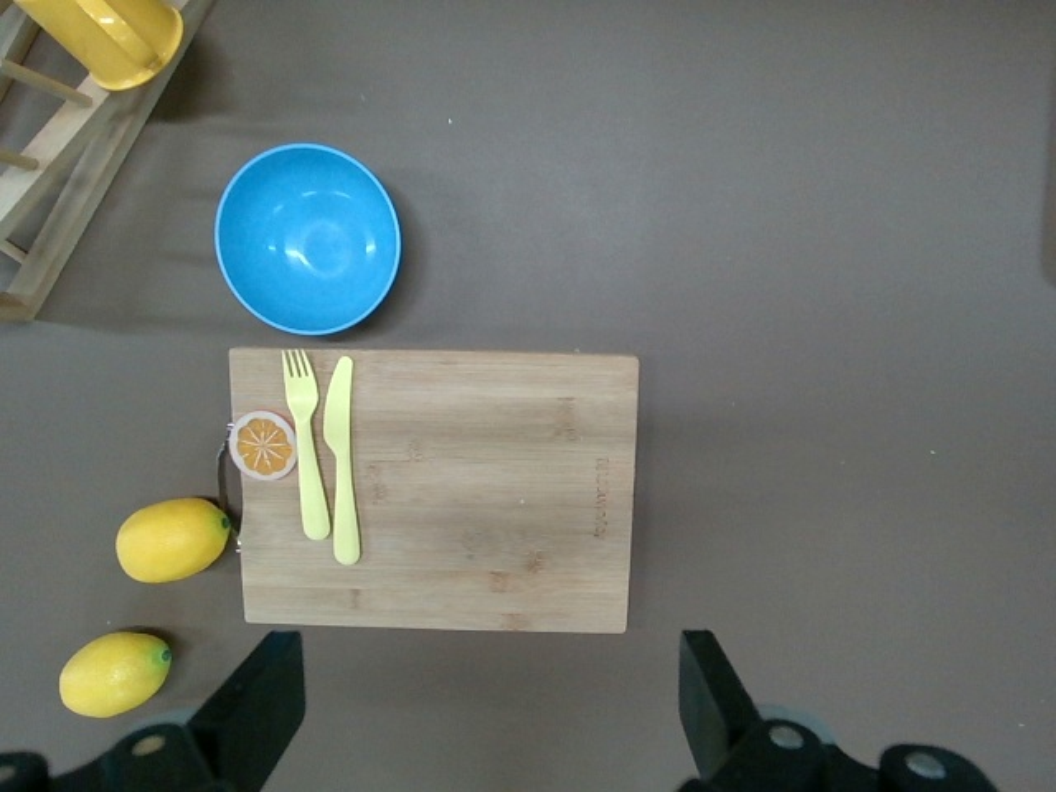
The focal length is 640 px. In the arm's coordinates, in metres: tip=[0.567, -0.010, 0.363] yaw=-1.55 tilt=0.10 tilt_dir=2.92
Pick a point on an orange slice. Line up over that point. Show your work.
Orange slice: at (261, 441)
Spot straight below the gripper: (531, 397)
Offset right in the picture ≈ -0.220 m
Offset up in the picture ≈ -0.032 m
Picture right, in the arm's axes = (cos(yaw), sin(yaw)) = (cos(-1.55), sin(-1.55)) = (0.021, -1.000)
Picture up, in the arm's axes = (-sin(yaw), cos(yaw)) = (1.000, 0.021)
Move = offset right × picture right + offset up × picture up = -0.220 × (0.021, -1.000) + (-0.032) × (1.000, 0.021) = (-0.037, 0.219) m
Goal = tip + move = (0.567, -0.010) + (-0.037, 0.219) = (0.530, 0.209) m
Distance to move = √((-0.037)² + 0.219²) = 0.222 m
Already lined up (within 0.02 m)? 0.222 ≥ 0.02, so no
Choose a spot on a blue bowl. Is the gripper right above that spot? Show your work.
Blue bowl: at (306, 218)
Spot straight below the gripper: (531, 397)
Offset right in the picture ≈ -0.172 m
Offset up in the picture ≈ 0.143 m
Picture right, in the arm's axes = (cos(yaw), sin(yaw)) = (cos(-1.55), sin(-1.55)) = (0.021, -1.000)
Picture up, in the arm's axes = (-sin(yaw), cos(yaw)) = (1.000, 0.021)
Move = offset right × picture right + offset up × picture up = -0.172 × (0.021, -1.000) + 0.143 × (1.000, 0.021) = (0.139, 0.175) m
Goal = tip + move = (0.567, -0.010) + (0.139, 0.175) = (0.706, 0.165) m
Distance to move = √(0.139² + 0.175²) = 0.223 m
Lined up (within 0.02 m)? 0.223 ≥ 0.02, so no
